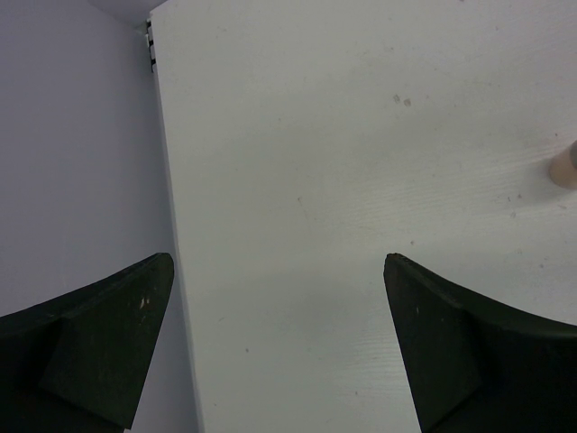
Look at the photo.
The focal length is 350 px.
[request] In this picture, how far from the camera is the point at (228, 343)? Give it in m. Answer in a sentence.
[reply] In this image, the depth of the point at (228, 343) is roughly 0.419m.
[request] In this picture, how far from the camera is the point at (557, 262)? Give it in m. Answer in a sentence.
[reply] In this image, the depth of the point at (557, 262) is roughly 0.276m.
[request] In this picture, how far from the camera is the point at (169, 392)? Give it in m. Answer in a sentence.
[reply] In this image, the depth of the point at (169, 392) is roughly 0.437m.
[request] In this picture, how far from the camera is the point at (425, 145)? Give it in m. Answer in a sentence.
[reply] In this image, the depth of the point at (425, 145) is roughly 0.322m.
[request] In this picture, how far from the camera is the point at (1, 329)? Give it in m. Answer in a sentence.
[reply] In this image, the depth of the point at (1, 329) is roughly 0.069m.
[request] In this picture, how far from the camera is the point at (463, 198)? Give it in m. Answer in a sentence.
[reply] In this image, the depth of the point at (463, 198) is roughly 0.307m.
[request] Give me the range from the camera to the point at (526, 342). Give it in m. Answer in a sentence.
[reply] The picture puts the point at (526, 342) at a depth of 0.060m.
